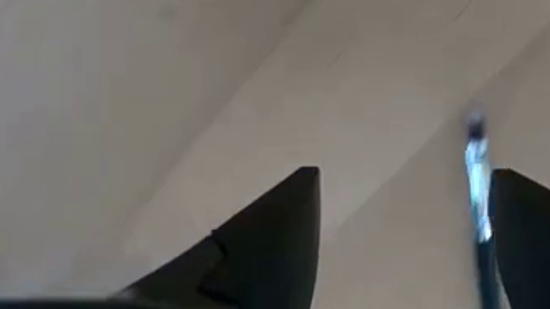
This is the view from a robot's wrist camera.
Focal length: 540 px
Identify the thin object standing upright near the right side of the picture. It looks like a slim paintbrush or pen with a dark tip and a shiny, silvery section.
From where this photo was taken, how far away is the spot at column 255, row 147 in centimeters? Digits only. 15.0
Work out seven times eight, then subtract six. Fifty
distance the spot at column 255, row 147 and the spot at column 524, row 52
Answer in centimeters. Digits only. 7.5
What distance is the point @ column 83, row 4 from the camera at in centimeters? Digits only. 13.7
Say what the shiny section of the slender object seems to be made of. Metal, by the look of it
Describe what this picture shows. A blurry close-up shows dark gripper fingers over a plain beige surface, with a thin, dark-tipped object that has a shiny section beside the right finger.
